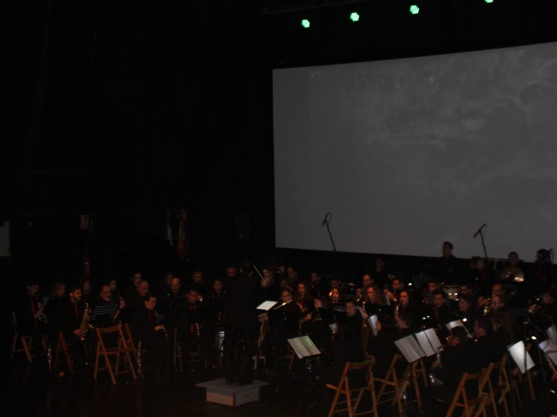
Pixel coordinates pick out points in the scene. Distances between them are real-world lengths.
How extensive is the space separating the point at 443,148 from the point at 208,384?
7.01m

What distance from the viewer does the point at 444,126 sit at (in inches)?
550

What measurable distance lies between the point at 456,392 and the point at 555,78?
24.2ft

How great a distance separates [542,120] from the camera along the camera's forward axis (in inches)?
502

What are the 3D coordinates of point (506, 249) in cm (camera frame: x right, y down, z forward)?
(420, 75, 1317)

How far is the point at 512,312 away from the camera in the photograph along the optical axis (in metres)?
9.26

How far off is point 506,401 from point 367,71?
8273 mm

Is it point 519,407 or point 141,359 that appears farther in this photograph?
point 141,359

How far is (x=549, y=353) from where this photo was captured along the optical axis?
8.03m

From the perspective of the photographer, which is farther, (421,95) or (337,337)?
(421,95)

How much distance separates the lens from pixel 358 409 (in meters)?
8.79

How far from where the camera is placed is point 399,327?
8974mm

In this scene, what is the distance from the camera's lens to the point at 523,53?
13015 millimetres

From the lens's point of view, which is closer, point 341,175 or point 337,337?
point 337,337

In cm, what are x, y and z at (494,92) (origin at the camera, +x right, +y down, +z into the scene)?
(402, -216, 1333)

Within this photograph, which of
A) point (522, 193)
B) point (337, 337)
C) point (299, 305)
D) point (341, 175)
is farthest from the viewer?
point (341, 175)

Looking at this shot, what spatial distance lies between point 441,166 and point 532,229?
2165 millimetres

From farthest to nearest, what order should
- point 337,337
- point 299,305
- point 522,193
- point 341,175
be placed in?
point 341,175 → point 522,193 → point 299,305 → point 337,337

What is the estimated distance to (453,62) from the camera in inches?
545

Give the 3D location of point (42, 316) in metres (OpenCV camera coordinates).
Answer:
(-3.87, 1.77, 11.84)

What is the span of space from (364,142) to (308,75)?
6.83 feet

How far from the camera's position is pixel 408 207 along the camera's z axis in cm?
1448

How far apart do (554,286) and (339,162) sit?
20.1 ft
